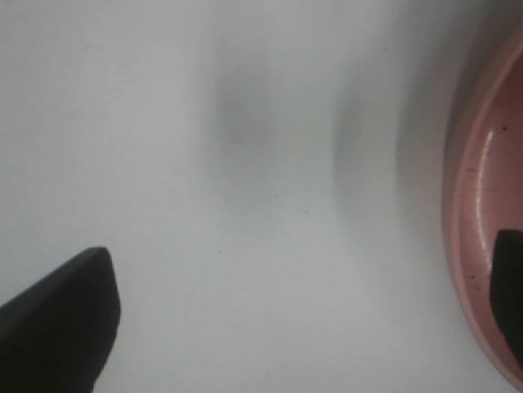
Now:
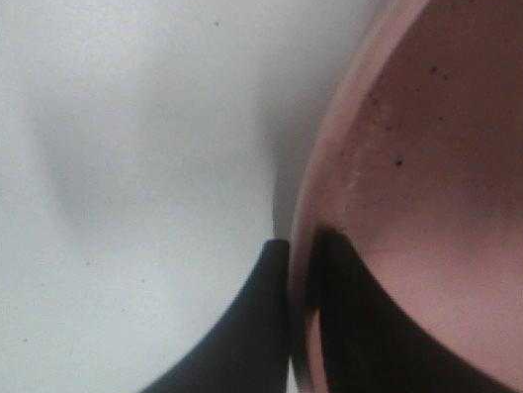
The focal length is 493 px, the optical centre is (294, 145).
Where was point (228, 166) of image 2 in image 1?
[381, 144]
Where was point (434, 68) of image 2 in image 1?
[507, 92]
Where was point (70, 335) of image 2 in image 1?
[259, 255]
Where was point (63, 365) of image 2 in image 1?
[248, 279]
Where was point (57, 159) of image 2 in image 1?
[285, 130]
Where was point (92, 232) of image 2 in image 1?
[292, 180]
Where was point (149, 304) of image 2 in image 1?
[314, 236]
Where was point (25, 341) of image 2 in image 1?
[229, 257]
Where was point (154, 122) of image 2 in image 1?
[344, 112]
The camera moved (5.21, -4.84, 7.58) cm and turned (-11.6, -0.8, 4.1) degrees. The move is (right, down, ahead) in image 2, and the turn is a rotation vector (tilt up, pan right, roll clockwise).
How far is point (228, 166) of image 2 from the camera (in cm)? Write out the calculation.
Match in image 1: (381, 144)
Lens distortion: small
Without the rotation = (381, 144) rotated by (11.6, 0.8, -4.1) degrees = (386, 36)
Disparity in x = 386 - 228 = 158 px
Pixels from centre = 386 - 294 = 92 px
Depth = (focal length * move right - pixels from centre * move ahead) / disparity = (493 * 5.21 - 92 * 7.58) / 158 = (2568.53 - 697.36) / 158 = 1871.17 / 158 = 11.8 cm
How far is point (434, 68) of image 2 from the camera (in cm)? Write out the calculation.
Match in image 1: (507, 92)
Lens distortion: small
Without the rotation = (507, 92) rotated by (11.6, 0.8, -4.1) degrees = (517, -30)
Disparity in y = -30 - 68 = -98 px
Pixels from centre = -30 - 145 = -175 px
Depth = (focal length * move down - pixels from centre * move ahead) / disparity = (493 * (-4.84) - (-175) * 7.58) / (-98) = (-2386.12 - (-1326.5)) / (-98) = -1059.62 / (-98) = 10.8 cm
